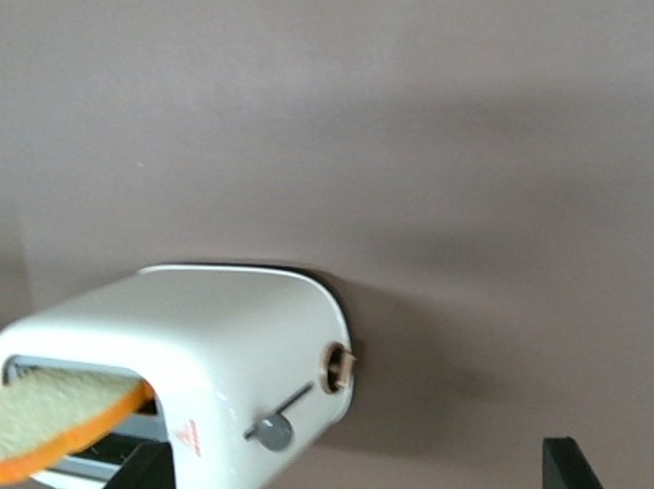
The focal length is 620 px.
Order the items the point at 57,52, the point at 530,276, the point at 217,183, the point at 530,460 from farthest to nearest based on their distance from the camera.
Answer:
the point at 57,52
the point at 217,183
the point at 530,460
the point at 530,276

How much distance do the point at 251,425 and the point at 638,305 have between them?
0.266m

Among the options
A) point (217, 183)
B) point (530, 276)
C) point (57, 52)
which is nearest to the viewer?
point (530, 276)

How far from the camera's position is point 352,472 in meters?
0.549

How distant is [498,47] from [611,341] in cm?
21.8

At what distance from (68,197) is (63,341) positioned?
24.1 cm

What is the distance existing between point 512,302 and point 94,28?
43.8 cm

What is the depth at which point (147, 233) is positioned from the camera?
0.602 m

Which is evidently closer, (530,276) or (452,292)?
(530,276)

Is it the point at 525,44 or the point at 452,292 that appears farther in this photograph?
the point at 452,292

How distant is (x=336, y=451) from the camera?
0.552 metres

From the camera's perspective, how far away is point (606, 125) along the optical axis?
0.386 m

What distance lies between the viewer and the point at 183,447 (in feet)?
1.323

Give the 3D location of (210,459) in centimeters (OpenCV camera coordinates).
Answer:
(-6.9, 13.1, 39.5)

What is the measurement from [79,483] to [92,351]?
10.8 cm

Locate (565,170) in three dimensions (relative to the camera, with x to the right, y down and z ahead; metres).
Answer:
(0.162, -0.050, 0.405)

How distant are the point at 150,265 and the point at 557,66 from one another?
0.406 metres

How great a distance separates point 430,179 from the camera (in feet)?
1.492

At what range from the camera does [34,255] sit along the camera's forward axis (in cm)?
68.5

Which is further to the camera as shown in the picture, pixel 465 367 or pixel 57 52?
pixel 57 52

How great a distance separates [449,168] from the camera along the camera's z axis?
1.460 feet

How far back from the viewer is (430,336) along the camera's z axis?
483 mm

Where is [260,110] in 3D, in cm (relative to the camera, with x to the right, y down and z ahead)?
(-5.2, -10.9, 51.2)
